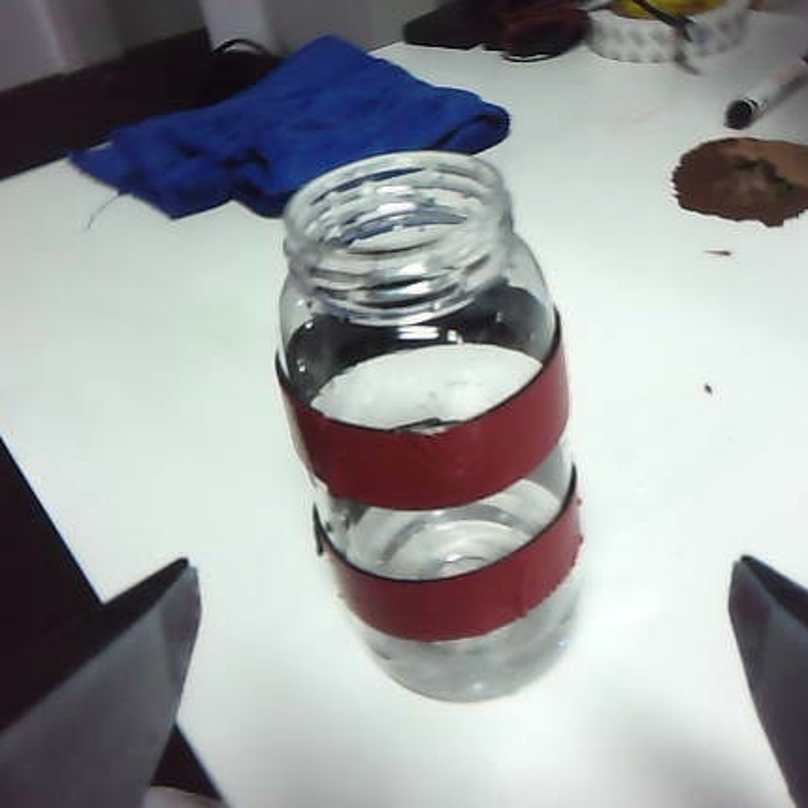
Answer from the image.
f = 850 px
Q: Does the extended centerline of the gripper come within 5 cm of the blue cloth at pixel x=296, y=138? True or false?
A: False
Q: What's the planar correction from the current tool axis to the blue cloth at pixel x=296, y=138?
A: Left by 8.0 cm and down by 5.9 cm
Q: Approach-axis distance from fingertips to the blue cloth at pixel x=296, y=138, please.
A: 38.7 cm
